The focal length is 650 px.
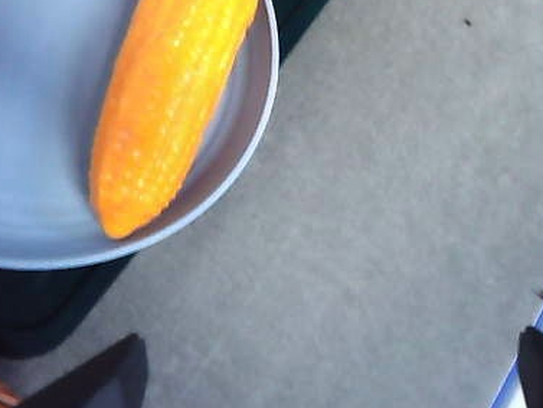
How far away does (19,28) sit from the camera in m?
0.315

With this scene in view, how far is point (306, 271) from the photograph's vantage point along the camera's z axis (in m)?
0.334

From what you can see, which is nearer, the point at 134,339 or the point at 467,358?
the point at 134,339

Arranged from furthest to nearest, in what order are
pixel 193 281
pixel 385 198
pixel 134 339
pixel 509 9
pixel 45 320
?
pixel 509 9 > pixel 385 198 > pixel 193 281 > pixel 45 320 > pixel 134 339

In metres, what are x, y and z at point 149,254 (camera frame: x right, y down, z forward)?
(-0.058, 0.024, 0.318)

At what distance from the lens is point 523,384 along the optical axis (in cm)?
11.5

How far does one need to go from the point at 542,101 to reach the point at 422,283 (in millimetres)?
135

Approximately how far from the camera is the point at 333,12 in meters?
0.354

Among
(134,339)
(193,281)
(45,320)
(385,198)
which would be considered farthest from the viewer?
(385,198)

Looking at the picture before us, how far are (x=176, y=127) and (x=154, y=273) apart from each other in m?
0.077

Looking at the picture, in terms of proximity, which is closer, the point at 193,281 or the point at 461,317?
the point at 193,281

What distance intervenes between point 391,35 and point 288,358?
184 mm

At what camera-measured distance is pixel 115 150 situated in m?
0.277

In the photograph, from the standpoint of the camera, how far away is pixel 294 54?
0.346 meters

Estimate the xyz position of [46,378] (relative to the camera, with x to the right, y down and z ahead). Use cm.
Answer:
(-9.8, 7.7, 30.3)

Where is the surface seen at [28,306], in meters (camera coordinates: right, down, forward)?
(-0.105, 0.044, 0.299)

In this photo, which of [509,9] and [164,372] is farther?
[509,9]

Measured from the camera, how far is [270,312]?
12.90 inches

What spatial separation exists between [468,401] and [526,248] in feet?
0.301

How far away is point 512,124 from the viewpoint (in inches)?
14.61

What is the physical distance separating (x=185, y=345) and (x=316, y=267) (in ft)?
0.244

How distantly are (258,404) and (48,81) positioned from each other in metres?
0.182

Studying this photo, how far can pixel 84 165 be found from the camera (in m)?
0.310
